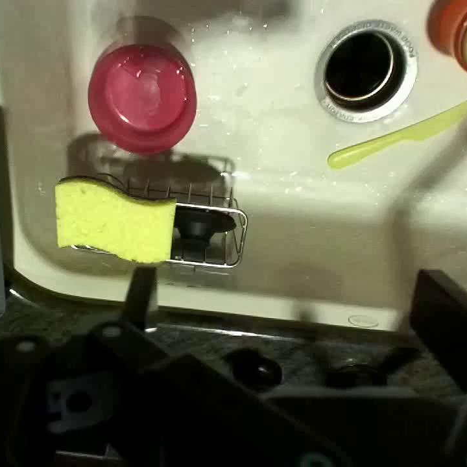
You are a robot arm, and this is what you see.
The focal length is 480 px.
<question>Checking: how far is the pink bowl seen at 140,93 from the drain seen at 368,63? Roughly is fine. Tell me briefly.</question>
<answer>roughly 10 inches</answer>
